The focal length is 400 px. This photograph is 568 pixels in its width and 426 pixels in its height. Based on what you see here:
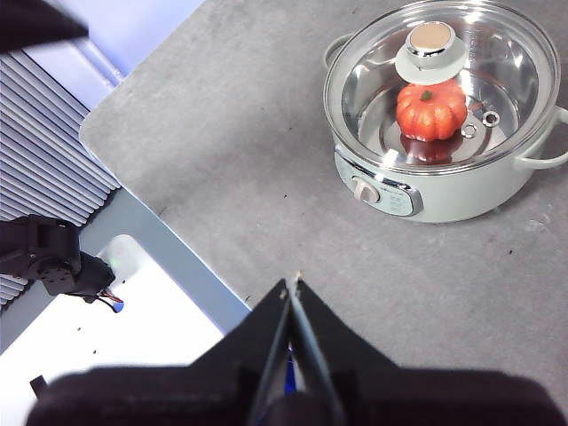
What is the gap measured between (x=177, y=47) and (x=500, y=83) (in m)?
0.62

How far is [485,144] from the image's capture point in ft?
1.59

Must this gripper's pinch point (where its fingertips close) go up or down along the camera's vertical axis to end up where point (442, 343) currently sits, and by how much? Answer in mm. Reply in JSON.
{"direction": "down", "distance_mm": 120}

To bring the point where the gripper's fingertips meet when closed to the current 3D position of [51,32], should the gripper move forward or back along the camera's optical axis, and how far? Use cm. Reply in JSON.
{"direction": "forward", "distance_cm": 12.7}

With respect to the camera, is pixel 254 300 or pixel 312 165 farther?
pixel 312 165

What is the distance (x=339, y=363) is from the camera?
0.08 m

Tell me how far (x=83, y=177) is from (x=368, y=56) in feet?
4.42

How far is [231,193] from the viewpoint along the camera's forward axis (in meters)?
0.62

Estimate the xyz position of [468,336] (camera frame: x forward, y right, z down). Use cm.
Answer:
(44.1, 19.4, 13.7)

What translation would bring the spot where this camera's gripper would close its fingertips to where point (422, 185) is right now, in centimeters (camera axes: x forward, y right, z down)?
(27.5, 13.5, -5.2)

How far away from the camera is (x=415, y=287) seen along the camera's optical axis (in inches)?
18.91

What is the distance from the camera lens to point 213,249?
0.59 metres

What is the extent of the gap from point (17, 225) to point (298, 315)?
505 mm

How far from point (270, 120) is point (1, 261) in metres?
0.42

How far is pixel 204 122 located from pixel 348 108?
11.99 inches

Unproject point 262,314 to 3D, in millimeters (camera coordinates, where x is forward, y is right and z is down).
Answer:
(101, -7, 26)

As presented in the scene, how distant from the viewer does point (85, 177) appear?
1523mm

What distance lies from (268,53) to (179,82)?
0.597 feet

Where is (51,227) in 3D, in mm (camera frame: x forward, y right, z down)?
(516, -307, 21)

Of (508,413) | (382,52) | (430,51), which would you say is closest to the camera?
(508,413)

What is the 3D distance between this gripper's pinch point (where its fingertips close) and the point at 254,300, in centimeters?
41.5

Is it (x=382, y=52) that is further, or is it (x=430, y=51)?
(x=382, y=52)

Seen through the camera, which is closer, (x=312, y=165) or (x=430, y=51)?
(x=430, y=51)

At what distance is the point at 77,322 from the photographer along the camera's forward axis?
0.60 m

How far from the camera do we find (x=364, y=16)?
702mm

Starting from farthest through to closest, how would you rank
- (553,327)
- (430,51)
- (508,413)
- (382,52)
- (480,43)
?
(382,52)
(480,43)
(553,327)
(430,51)
(508,413)

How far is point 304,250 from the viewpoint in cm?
54.6
